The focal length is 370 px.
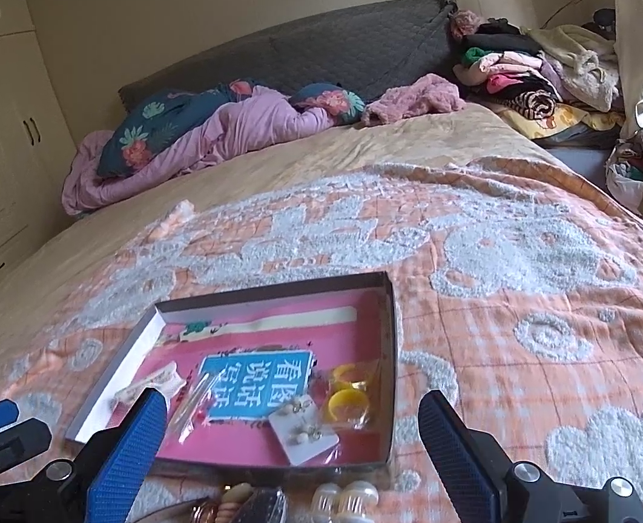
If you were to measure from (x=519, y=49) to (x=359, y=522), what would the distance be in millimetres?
1852

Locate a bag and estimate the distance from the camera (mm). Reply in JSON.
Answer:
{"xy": [347, 394], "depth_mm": 283}

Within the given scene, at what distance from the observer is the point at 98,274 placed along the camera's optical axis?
0.714 m

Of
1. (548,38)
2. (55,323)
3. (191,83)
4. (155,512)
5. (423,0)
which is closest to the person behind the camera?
(155,512)

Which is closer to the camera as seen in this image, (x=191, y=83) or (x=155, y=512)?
(x=155, y=512)

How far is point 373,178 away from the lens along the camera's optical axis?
0.800 meters

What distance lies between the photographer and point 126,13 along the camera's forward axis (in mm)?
1923

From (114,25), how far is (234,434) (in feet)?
9.415

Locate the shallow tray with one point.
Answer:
(390, 360)

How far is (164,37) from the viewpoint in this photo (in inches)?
79.37

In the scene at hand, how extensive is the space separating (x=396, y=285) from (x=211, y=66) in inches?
82.24

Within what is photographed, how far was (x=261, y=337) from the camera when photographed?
39.6cm

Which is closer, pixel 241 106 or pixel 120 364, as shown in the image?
pixel 120 364

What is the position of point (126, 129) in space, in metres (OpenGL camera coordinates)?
(-0.854, 0.611, -1.430)

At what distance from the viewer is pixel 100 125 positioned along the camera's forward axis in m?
2.364

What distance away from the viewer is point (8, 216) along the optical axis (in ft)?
5.998

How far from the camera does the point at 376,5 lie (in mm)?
1750

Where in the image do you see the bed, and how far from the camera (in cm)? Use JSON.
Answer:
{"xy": [568, 324], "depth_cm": 29.7}

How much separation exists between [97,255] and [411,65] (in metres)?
1.760

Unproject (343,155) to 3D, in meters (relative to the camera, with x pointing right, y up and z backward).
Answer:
(0.068, 0.317, -1.082)
